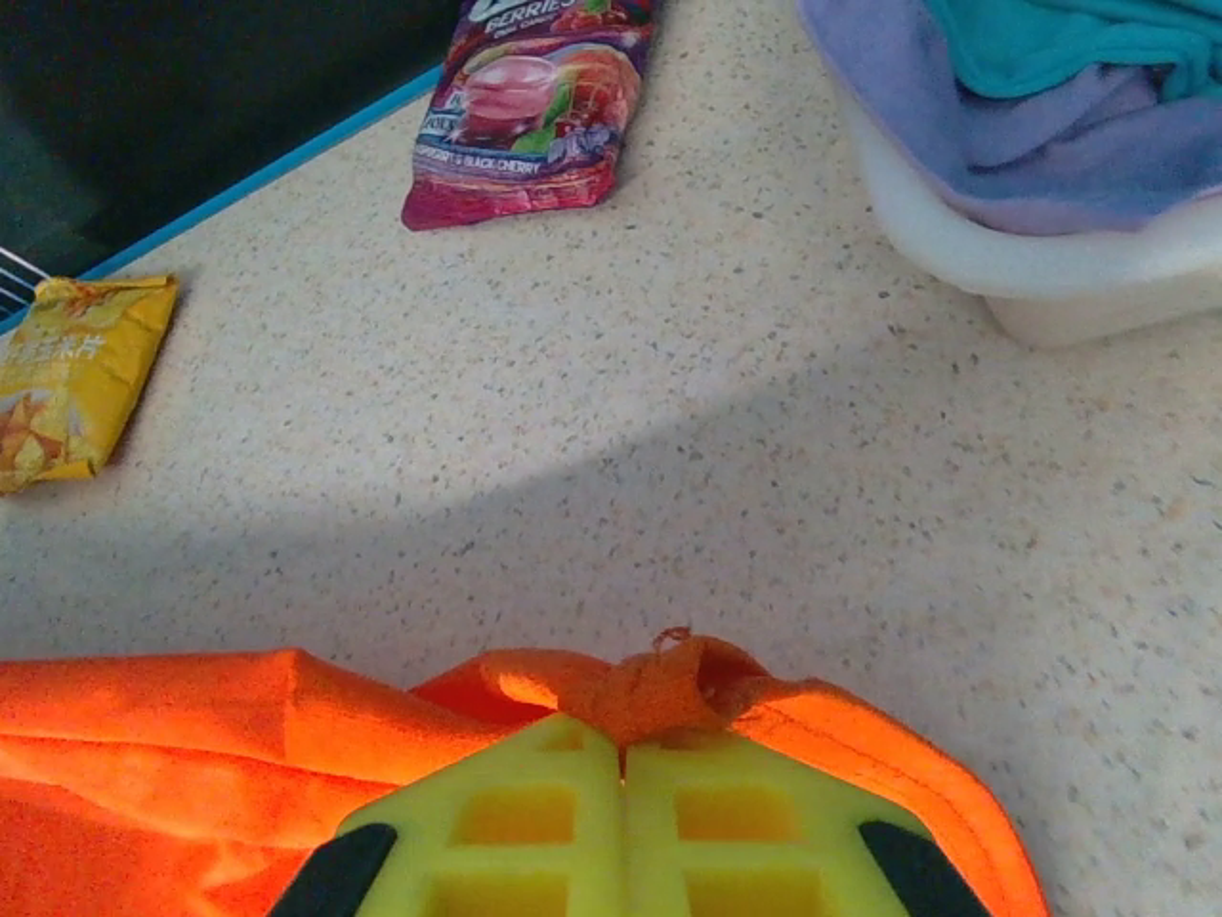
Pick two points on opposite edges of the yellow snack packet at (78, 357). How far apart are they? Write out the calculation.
Real size ≈ 13.2 cm
Edge pixels: (28, 484), (109, 282)
Apparent size = √((109 − 28)² + (484 − 282)²) = 218 px
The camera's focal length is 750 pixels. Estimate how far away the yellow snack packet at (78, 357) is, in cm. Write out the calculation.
Distance = focal length × real size ÷ apparent size = 750 × 13.2 ÷ 218 = 45.4 cm
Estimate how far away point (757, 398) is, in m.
0.28
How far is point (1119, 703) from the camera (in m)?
0.20
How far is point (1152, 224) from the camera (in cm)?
13.9
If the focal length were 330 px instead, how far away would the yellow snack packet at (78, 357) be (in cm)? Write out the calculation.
Distance = focal length × real size ÷ apparent size = 330 × 13.2 ÷ 218 = 20.0 cm
